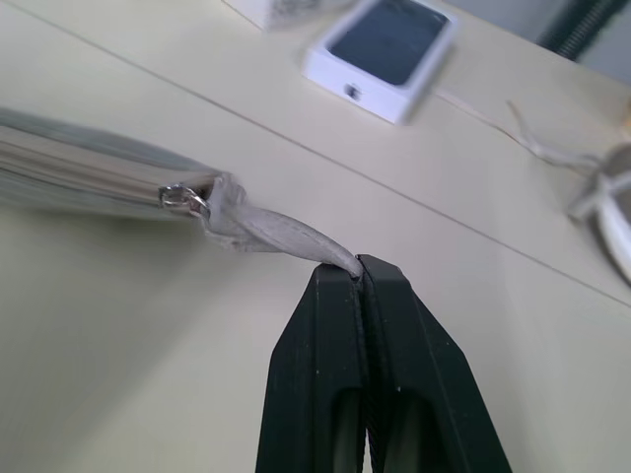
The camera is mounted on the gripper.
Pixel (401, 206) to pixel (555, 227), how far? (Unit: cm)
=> About 13.5 cm
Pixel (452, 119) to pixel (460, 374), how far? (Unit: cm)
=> About 34.7 cm
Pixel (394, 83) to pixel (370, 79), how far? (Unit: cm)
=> About 2.2 cm
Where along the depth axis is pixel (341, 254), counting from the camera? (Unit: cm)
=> About 8.8 cm
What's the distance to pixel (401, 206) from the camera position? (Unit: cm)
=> About 27.8 cm
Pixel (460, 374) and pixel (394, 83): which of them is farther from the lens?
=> Pixel (394, 83)
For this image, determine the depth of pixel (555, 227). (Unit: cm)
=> About 30.9 cm
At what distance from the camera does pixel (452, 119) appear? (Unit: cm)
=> About 36.4 cm
